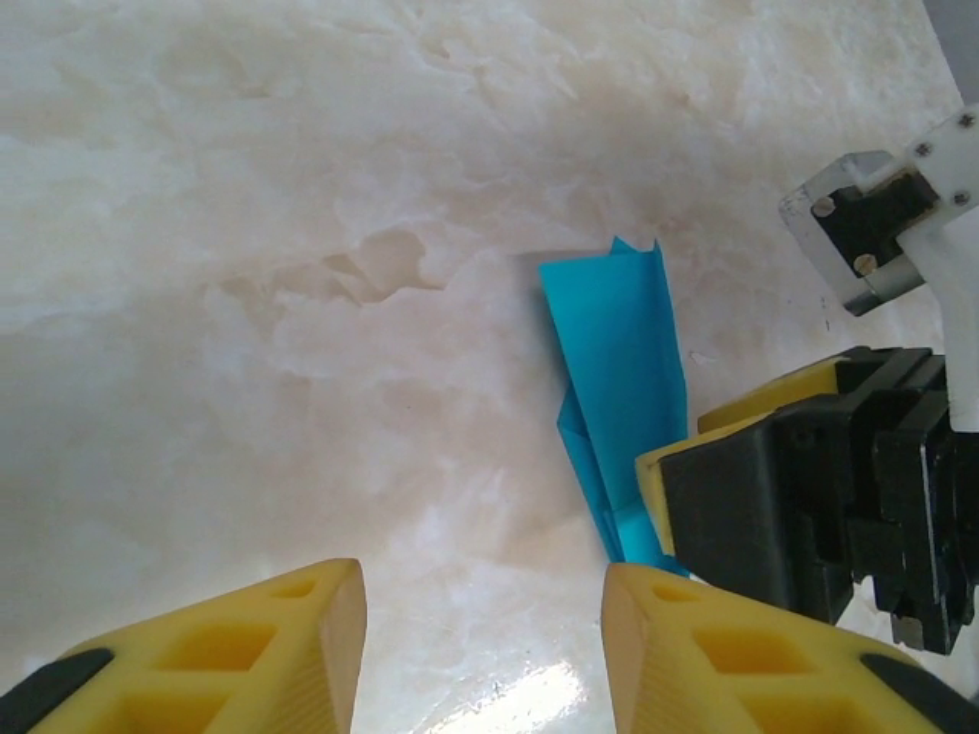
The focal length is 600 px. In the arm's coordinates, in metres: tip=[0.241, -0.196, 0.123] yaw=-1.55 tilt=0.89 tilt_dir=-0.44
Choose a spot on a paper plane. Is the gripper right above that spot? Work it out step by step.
Paper plane: pixel (620, 375)
Spot straight below the gripper: (309, 579)
Gap right in the picture ~ 0.121 m
Gap up in the picture ~ 0.083 m
Picture right, in the arm's axes = (cos(yaw), sin(yaw)) = (cos(-1.55), sin(-1.55)) = (0.021, -1.000)
Picture up, in the arm's axes = (-sin(yaw), cos(yaw)) = (1.000, 0.021)
Move = gap right * picture right + gap up * picture up = 0.121 * (0.021, -1.000) + 0.083 * (1.000, 0.021) = (0.086, -0.119) m
Goal = tip + move = (0.241, -0.196) + (0.086, -0.119) = (0.327, -0.315) m
Length of the move = sqrt(0.086**2 + (-0.119)**2) = 0.147 m
Lined up (within 0.02 m)? 0.147 >= 0.02, so no
